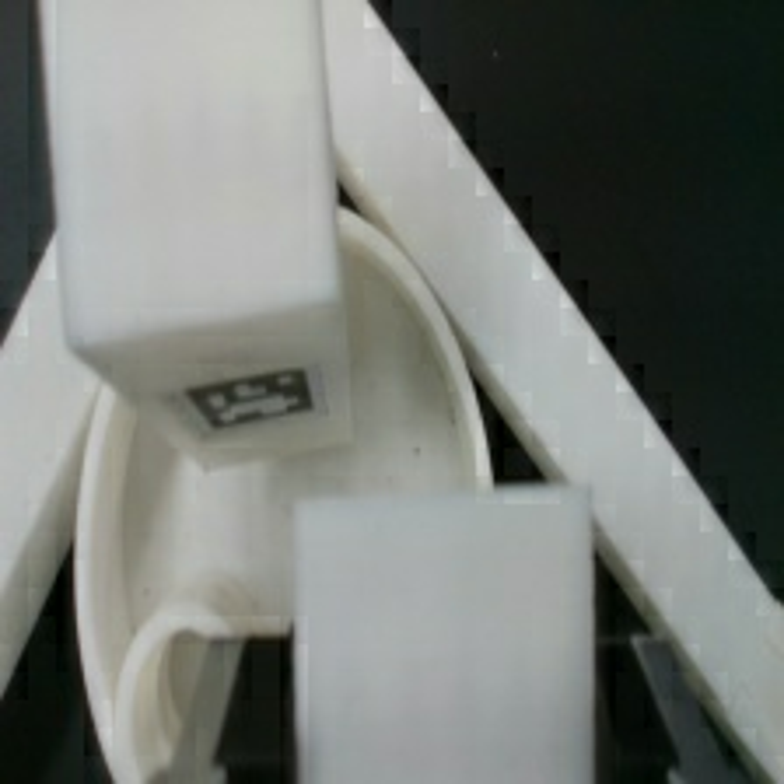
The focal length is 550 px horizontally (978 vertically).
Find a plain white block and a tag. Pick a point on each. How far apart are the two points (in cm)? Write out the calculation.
Plain white block: pixel (439, 638), depth ≈ 7.4 cm
Tag: pixel (253, 397), depth ≈ 9.9 cm
Difference across the image ≈ 3.6 cm
Depth difference = 9.9 − 7.4 = 2.5 cm
Total distance = √(difference across the image² + depth difference²) = √(3.6² + 2.5²) = 4.4 cm
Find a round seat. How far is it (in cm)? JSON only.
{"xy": [393, 439], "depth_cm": 15.5}
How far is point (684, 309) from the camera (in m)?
0.170
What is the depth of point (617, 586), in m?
0.155
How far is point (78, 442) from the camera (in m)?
0.130
